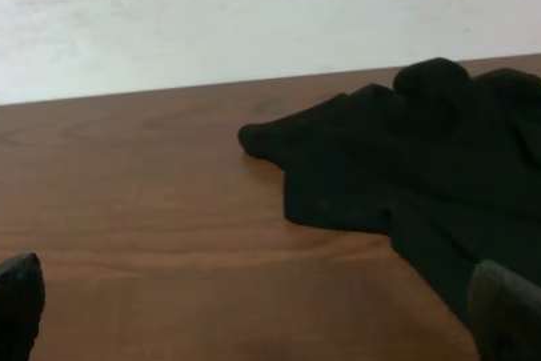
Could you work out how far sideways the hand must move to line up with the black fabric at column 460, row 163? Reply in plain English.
17.3 cm right, more or less.
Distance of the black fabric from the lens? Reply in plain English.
Its depth is about 36.8 cm.
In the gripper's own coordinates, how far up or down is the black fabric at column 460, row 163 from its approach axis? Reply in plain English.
The gripper should go 10.4 cm down.
